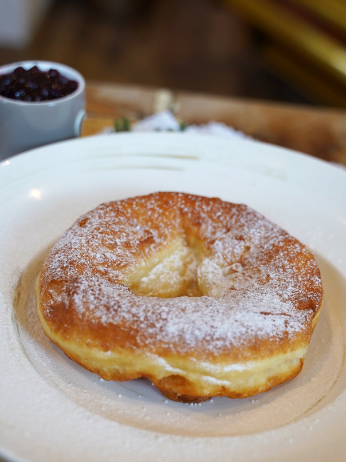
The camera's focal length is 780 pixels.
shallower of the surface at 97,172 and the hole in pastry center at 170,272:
hole in pastry center at 170,272
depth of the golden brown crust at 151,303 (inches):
12.4
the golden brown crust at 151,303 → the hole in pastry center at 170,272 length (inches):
1.9
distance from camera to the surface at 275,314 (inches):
12.4
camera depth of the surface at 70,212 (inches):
15.5
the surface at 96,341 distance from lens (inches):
12.0
